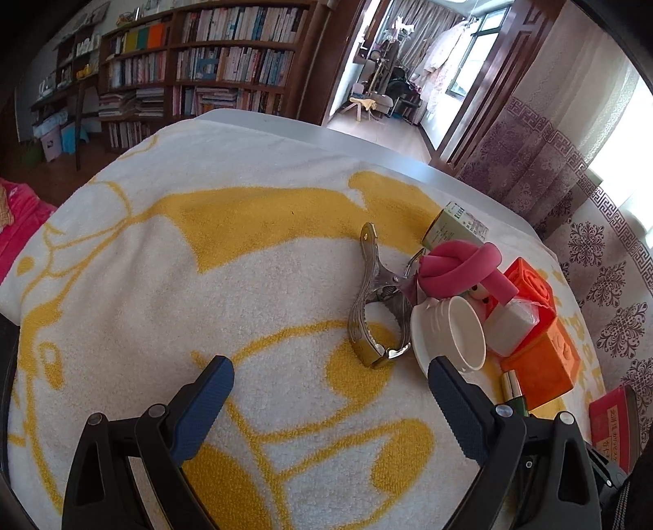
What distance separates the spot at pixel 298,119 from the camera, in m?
roughly 1.210 metres
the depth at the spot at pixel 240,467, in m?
roughly 0.088 metres
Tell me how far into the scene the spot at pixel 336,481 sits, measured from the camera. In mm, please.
roughly 95 millimetres
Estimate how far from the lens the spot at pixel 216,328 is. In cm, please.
roughly 12.7 centimetres
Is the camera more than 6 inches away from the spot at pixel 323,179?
yep
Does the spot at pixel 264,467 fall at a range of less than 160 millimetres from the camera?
yep
